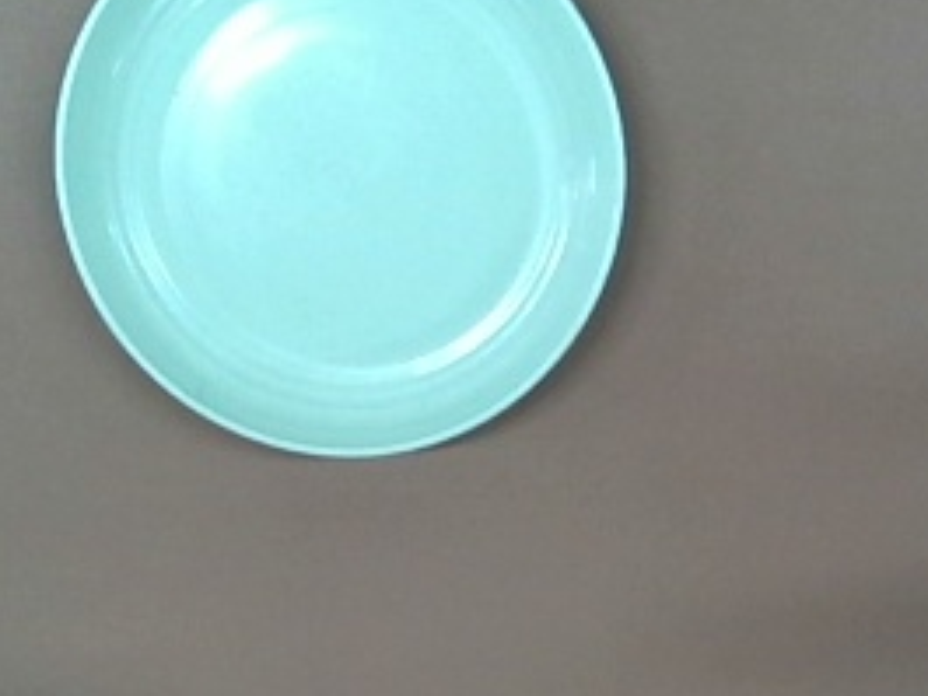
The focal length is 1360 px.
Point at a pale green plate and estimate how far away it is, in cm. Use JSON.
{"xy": [341, 162], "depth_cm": 49.1}
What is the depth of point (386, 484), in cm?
53.2
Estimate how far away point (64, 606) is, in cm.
54.7
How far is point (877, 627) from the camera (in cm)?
55.1
